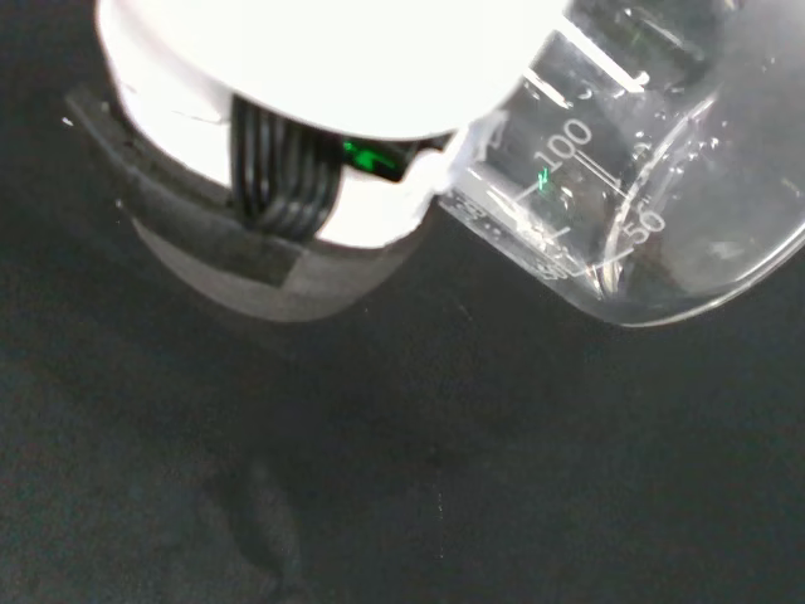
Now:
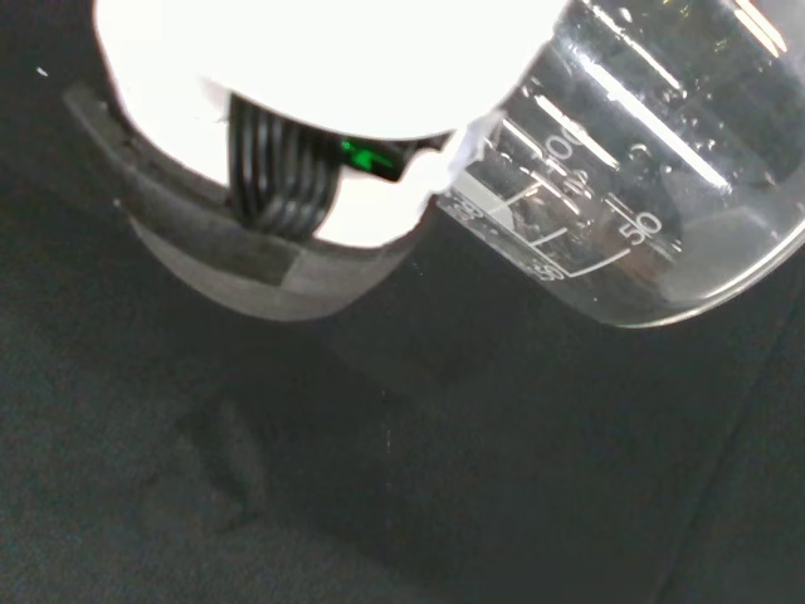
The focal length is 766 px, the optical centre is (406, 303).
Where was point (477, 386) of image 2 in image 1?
[539, 443]
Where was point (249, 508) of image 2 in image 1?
[284, 582]
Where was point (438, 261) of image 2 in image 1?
[487, 303]
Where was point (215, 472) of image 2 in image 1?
[246, 540]
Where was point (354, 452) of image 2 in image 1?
[400, 518]
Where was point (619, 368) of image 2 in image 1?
[706, 420]
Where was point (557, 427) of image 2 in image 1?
[637, 489]
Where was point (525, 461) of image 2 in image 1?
[601, 529]
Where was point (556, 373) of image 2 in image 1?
[631, 426]
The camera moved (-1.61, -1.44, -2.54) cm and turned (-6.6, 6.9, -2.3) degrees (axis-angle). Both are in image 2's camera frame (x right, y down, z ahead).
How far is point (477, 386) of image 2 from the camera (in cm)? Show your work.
Match in image 1: (539, 443)
Lens distortion: small
With the camera's turn undone = (539, 443) rotated by (6.6, -6.9, 2.3) degrees = (440, 355)
Parallax in x = 440 - 477 = -37 px
Pixels from centre = 440 - 406 = 34 px
Depth = (focal length * move right - pixels from centre * move ahead) / parallax = (766 * (-1.61) - 34 * (-2.54)) / (-37) = (-1233.26 - (-86.36)) / (-37) = -1146.9 / (-37) = 31.0 cm
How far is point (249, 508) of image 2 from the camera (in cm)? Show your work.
Match in image 1: (284, 582)
Lens distortion: small
With the camera's turn undone = (284, 582) rotated by (6.6, -6.9, 2.3) degrees = (184, 485)
Parallax in x = 184 - 249 = -65 px
Pixels from centre = 184 - 406 = -222 px
Depth = (focal length * move right - pixels from centre * move ahead) / parallax = (766 * (-1.61) - (-222) * (-2.54)) / (-65) = (-1233.26 - 563.88) / (-65) = -1797.14 / (-65) = 27.6 cm
